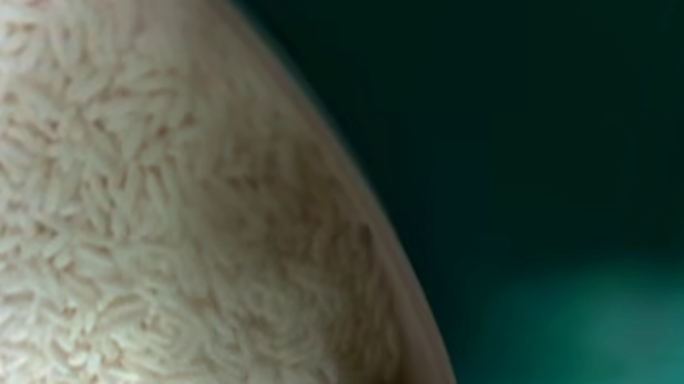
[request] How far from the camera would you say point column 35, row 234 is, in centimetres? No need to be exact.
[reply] 9 centimetres.
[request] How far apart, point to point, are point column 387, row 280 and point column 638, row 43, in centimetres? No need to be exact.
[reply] 4 centimetres.
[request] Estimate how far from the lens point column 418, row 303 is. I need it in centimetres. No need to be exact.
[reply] 9 centimetres.
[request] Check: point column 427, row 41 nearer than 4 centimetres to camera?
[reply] No.
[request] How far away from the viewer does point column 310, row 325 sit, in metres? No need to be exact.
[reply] 0.09 metres.
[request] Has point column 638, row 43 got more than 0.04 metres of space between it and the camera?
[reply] Yes.
